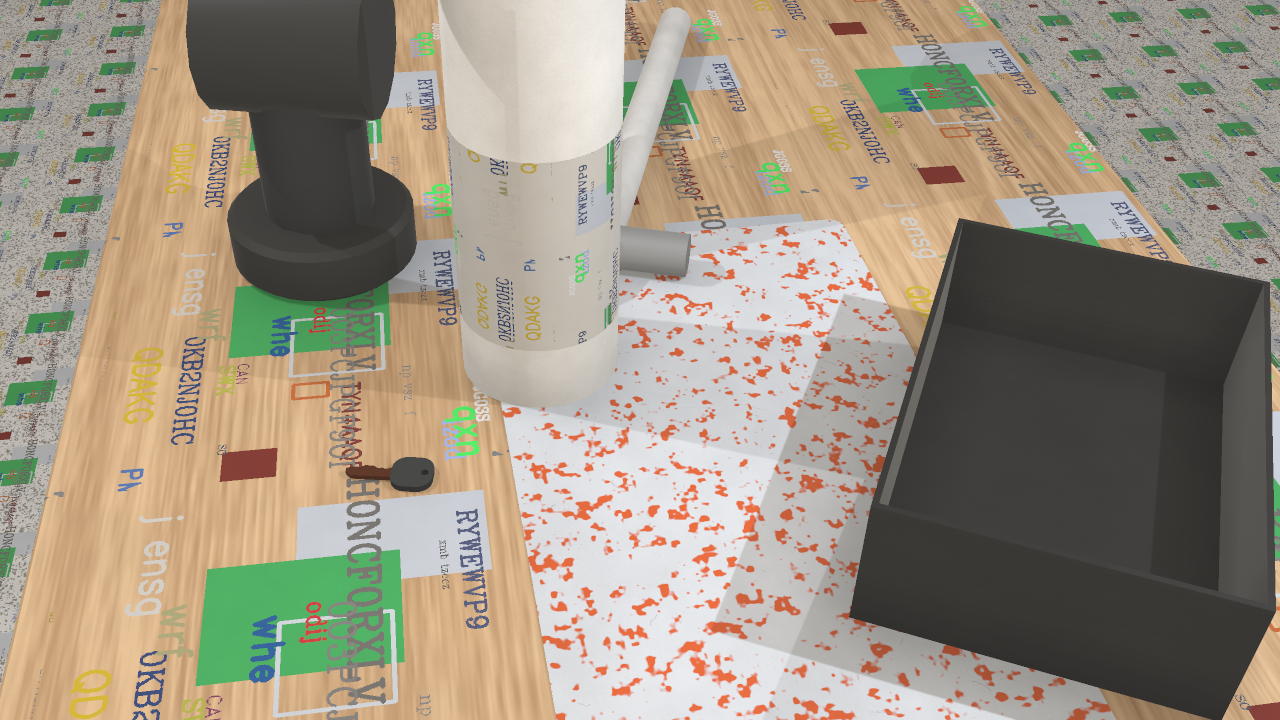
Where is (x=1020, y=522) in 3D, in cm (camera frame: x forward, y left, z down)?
(68.0, -19.1, 8.2)

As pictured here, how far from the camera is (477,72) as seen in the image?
61.9 cm

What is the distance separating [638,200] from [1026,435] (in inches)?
12.22

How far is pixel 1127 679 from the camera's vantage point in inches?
23.51

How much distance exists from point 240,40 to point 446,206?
0.676 ft

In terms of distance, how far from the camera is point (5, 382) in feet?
6.781

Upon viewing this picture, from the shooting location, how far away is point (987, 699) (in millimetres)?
600

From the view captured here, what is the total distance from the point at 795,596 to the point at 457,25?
12.12 inches

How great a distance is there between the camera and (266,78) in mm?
728

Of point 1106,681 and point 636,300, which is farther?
point 636,300

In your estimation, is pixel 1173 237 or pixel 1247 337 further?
pixel 1173 237

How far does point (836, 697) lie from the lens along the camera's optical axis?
0.598 m

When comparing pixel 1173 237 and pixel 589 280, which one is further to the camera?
pixel 1173 237

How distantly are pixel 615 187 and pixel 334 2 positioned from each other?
0.183 meters

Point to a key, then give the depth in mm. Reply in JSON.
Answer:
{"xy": [399, 474], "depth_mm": 694}

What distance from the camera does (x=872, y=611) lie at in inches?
24.64

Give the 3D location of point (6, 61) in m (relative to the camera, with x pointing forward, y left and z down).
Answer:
(2.854, 1.335, -0.629)

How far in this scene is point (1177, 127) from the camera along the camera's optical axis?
2778 mm
